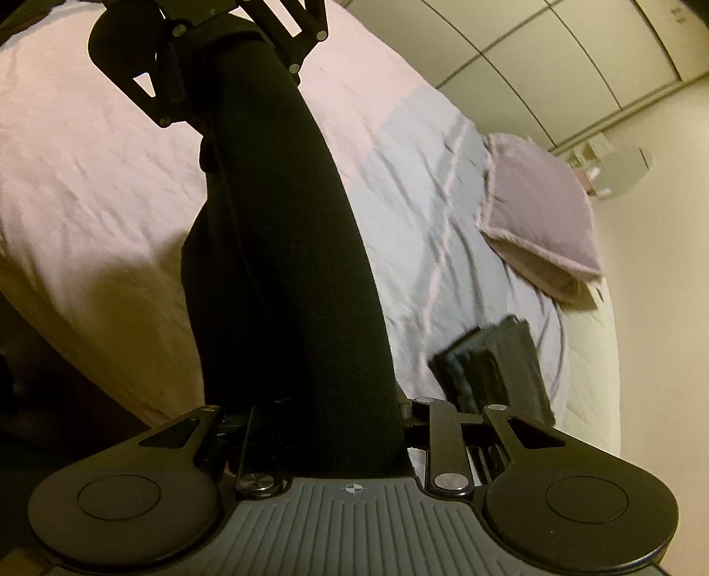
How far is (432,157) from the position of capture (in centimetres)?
91.7

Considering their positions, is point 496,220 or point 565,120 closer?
point 496,220

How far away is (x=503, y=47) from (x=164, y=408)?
242.5 cm

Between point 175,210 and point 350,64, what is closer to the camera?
point 175,210

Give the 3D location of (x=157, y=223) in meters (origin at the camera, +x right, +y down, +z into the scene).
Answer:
(-0.265, -0.108, 0.368)

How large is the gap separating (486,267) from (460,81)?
1735mm

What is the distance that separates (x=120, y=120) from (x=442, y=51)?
2.085 m

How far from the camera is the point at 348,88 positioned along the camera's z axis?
2.568 ft

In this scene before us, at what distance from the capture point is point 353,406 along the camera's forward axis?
8.1 centimetres

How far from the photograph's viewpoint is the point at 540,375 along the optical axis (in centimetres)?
72.3

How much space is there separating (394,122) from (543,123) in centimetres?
179.0

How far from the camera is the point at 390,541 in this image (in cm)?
4.2

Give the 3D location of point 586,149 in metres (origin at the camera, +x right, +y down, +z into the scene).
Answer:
(1.585, -1.079, 1.681)

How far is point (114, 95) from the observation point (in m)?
0.355

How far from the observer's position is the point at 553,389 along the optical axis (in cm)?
75.7

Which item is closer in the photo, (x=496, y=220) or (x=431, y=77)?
(x=496, y=220)

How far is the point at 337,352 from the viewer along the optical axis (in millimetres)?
83

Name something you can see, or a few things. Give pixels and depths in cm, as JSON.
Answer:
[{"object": "mauve pillow", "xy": [540, 204], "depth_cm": 94.9}, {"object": "pink cover", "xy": [89, 177], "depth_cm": 31.4}, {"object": "black garment", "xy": [288, 247], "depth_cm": 8.5}]
